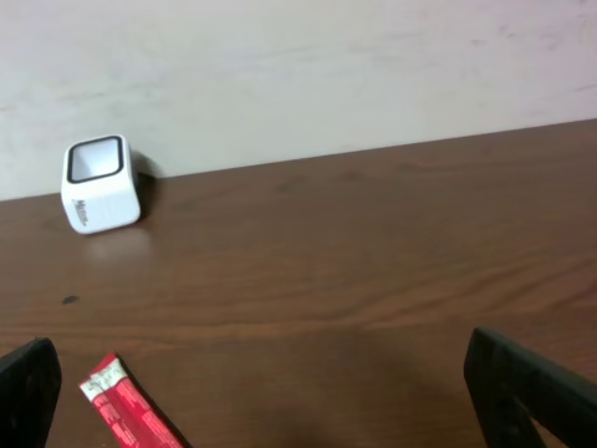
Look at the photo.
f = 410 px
1. does the tool need to go right to center on the glare-washed red packet seen at (138, 423)
(Y/N)
N.
2. please estimate depth for the glare-washed red packet seen at (138, 423)
Tell me briefly.
Roughly 25.8 cm.
3. In camera terms, does the TCP go up or down to point at the glare-washed red packet seen at (138, 423)? Tell me briefly.
Direction: down.
